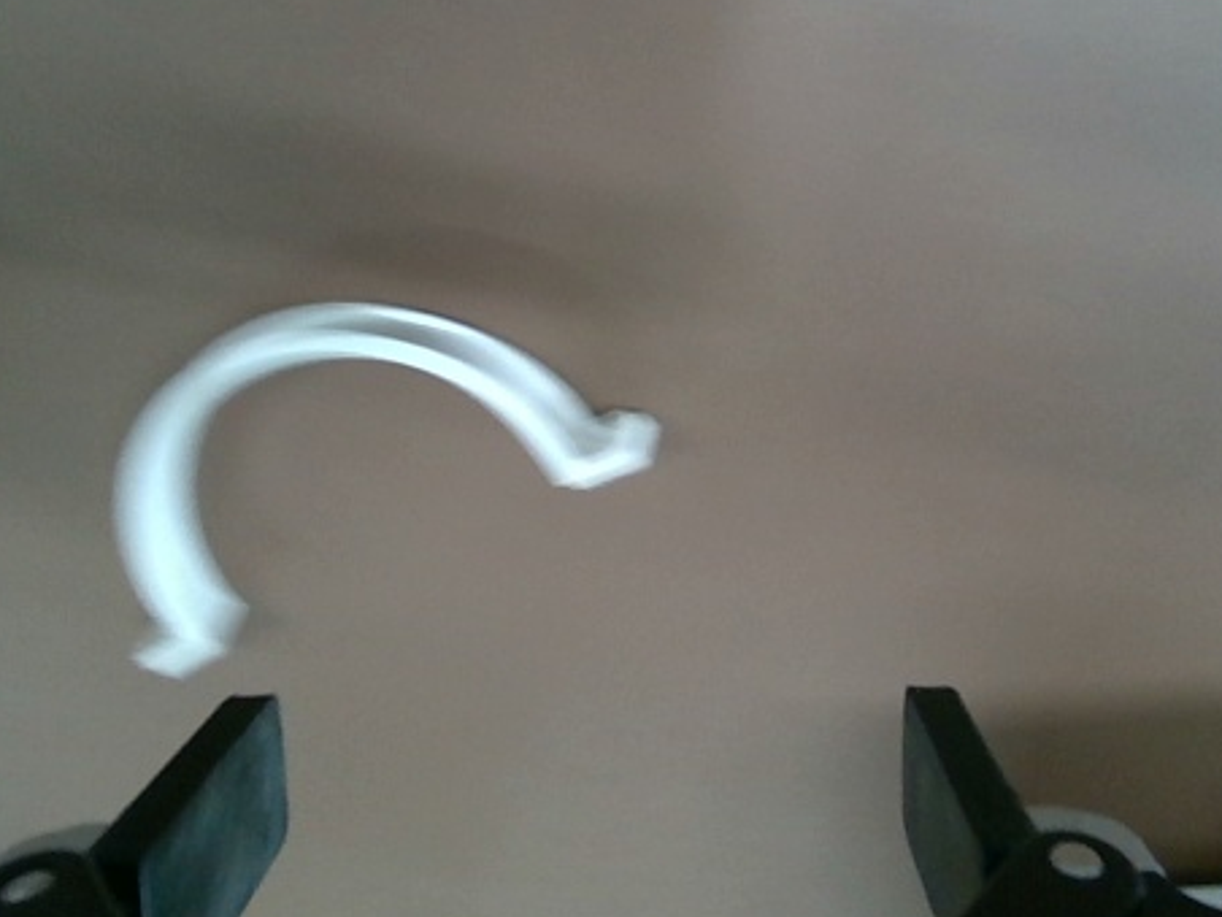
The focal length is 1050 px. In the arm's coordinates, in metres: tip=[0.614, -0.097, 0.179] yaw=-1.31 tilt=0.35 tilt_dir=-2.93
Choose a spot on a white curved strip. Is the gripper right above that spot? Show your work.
White curved strip: pixel (312, 336)
Going straight down, the gripper lands at: (640, 259)
Gap right in the picture ~ -0.104 m
Gap up in the picture ~ -0.020 m
Picture right, in the arm's axes = (cos(yaw), sin(yaw)) = (cos(-1.31), sin(-1.31)) = (0.258, -0.966)
Picture up, in the arm's axes = (-sin(yaw), cos(yaw)) = (0.966, 0.258)
Move = gap right * picture right + gap up * picture up = -0.104 * (0.258, -0.966) + (-0.020) * (0.966, 0.258) = (-0.046, 0.095) m
New position = tip + move = (0.614, -0.097) + (-0.046, 0.095) = (0.568, -0.002) m
Length of the move = sqrt((-0.046)**2 + 0.095**2) = 0.106 m
Lined up (within 0.02 m)? 0.106 >= 0.02, so no
